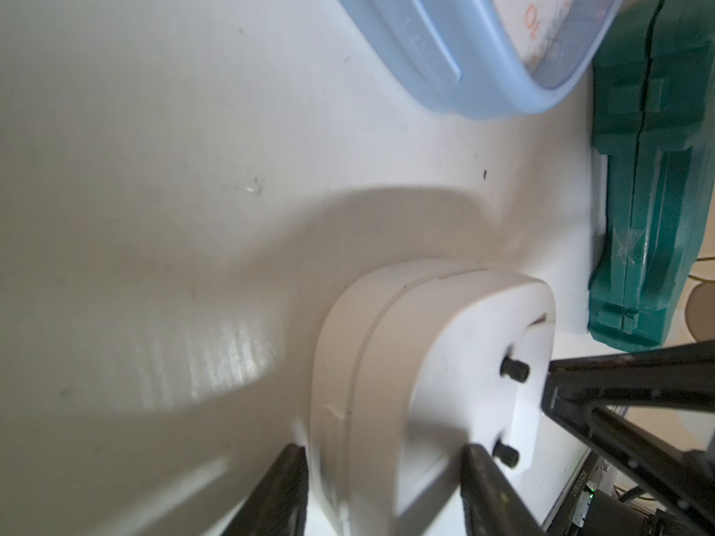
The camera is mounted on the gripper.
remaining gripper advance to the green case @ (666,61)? about 14.5cm
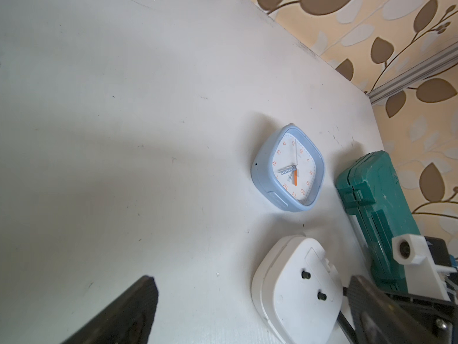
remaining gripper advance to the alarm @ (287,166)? about 16.1cm
